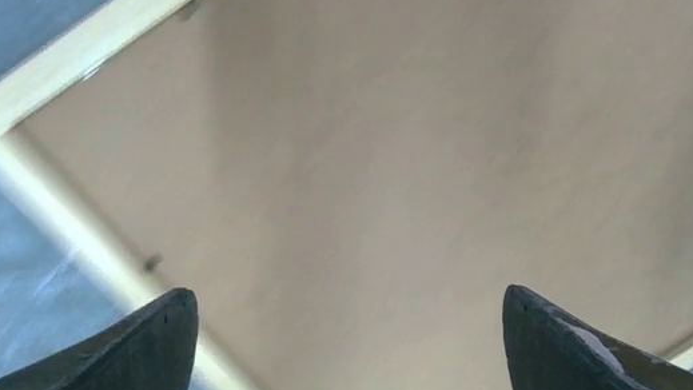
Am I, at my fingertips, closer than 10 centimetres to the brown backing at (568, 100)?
Nope
